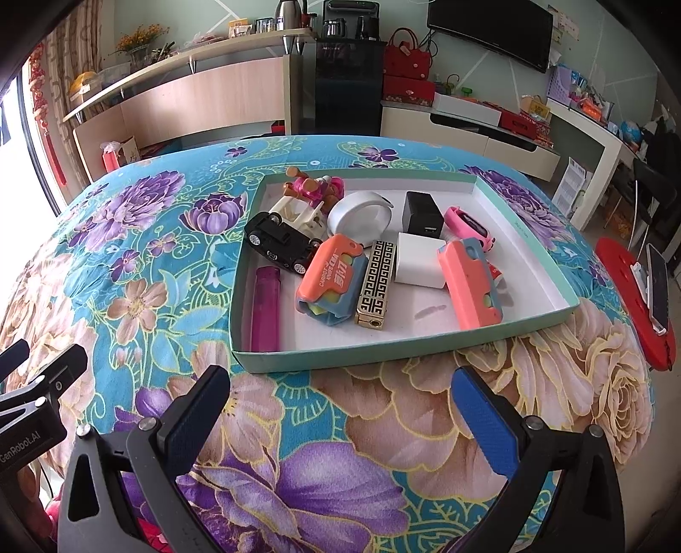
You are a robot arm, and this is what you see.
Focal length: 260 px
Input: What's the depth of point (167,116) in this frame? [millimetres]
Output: 1066 mm
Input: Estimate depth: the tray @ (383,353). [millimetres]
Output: 158 mm
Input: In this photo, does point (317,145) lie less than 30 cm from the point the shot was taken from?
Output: no
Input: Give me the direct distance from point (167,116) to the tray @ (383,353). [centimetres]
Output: 180.5 cm
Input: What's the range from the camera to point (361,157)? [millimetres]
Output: 376 mm
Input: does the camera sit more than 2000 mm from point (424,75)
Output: no
